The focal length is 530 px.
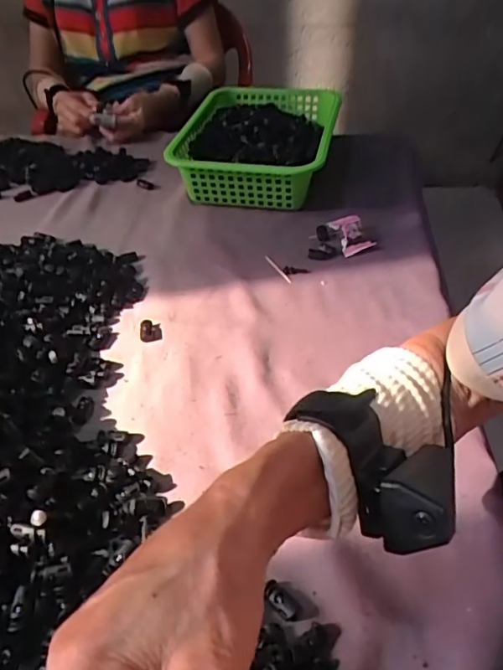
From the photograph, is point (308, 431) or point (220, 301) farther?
point (220, 301)

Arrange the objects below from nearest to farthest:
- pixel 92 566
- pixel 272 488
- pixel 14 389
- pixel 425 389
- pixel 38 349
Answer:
pixel 272 488, pixel 425 389, pixel 92 566, pixel 14 389, pixel 38 349

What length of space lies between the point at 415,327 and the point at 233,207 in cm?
32.8

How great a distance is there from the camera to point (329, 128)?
78.9 centimetres

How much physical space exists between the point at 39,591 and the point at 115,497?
0.281ft

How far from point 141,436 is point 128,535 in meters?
0.097

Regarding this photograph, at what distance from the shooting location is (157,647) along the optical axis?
0.168 meters

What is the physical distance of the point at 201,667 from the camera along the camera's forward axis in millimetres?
163

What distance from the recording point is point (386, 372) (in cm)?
31.7

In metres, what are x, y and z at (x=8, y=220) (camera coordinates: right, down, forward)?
(-0.345, -0.163, 0.758)

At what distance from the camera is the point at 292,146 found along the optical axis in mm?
778

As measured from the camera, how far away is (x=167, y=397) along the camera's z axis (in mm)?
511

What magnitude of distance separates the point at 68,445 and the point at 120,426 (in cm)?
5.1

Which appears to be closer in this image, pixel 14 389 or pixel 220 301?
pixel 14 389

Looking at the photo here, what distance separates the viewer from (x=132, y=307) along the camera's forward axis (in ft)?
1.996

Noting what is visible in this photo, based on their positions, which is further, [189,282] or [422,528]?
[189,282]

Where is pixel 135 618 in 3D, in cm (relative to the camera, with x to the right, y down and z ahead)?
(-3.8, 9.2, 17.3)

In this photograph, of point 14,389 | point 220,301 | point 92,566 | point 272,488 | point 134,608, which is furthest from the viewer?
point 220,301

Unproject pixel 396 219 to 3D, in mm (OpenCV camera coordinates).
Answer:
(203, -161, 744)

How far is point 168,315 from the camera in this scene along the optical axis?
59.7 cm

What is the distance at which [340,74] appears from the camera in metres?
1.708

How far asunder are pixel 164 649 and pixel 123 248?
1.879 feet

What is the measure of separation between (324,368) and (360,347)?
53 mm
